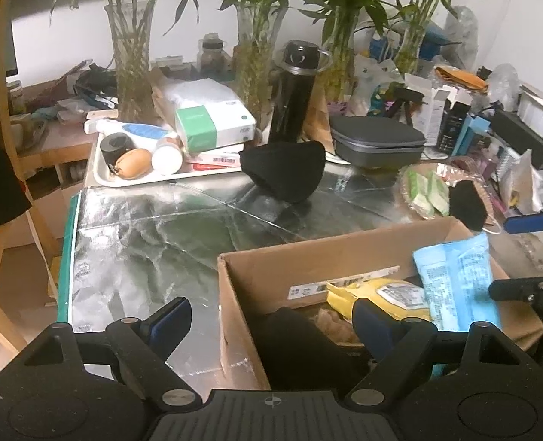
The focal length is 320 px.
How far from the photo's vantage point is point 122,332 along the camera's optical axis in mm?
84

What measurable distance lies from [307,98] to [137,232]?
14.90 inches

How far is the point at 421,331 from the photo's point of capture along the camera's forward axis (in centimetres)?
8.7

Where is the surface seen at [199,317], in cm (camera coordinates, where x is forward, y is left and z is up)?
(36.7, 8.8, -11.8)

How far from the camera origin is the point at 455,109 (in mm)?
683

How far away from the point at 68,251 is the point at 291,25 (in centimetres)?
106.2

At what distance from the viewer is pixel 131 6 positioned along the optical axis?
446mm

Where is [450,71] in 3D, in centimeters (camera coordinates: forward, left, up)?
(82.4, -57.7, 48.6)

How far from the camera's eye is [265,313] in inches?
11.21

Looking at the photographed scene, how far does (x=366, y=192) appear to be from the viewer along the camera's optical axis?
61.2cm

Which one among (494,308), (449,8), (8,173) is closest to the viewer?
(494,308)

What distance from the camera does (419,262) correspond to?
29.1 centimetres

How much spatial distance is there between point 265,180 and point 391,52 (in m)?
0.990

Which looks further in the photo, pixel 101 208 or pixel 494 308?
pixel 101 208

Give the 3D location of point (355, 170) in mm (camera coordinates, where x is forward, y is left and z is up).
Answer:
(662, -181, 108)

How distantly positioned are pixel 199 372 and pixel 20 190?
22.54 inches

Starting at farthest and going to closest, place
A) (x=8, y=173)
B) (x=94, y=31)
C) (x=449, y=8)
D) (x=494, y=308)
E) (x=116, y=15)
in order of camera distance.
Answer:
(x=94, y=31) > (x=449, y=8) > (x=8, y=173) > (x=116, y=15) > (x=494, y=308)

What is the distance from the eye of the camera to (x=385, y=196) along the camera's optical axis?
0.612 meters

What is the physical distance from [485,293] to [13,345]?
0.769 m

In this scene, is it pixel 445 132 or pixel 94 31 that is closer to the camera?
pixel 445 132

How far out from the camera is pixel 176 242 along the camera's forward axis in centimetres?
45.1

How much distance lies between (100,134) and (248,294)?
0.534 meters

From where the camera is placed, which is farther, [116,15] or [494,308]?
[116,15]
